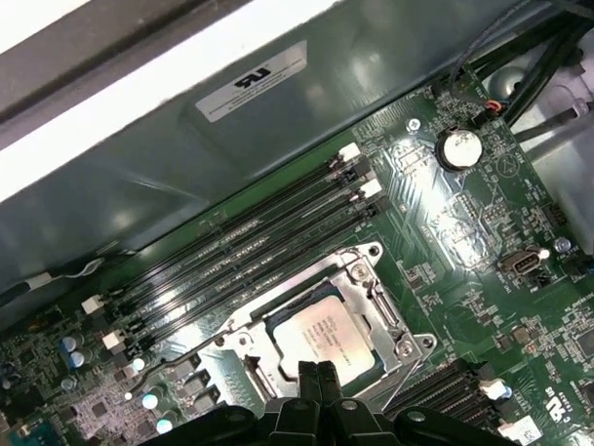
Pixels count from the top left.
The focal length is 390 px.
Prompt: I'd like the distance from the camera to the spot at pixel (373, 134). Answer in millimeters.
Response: Its depth is about 206 mm.

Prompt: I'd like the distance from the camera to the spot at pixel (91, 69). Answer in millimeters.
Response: Its depth is about 56 mm.

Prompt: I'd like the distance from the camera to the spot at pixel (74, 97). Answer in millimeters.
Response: Its depth is about 56 mm.

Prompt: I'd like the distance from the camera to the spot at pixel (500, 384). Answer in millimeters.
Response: Its depth is about 183 mm.

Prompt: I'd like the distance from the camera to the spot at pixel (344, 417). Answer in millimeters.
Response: Its depth is about 103 mm.

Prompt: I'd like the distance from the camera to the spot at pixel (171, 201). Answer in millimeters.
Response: Its depth is about 164 mm.

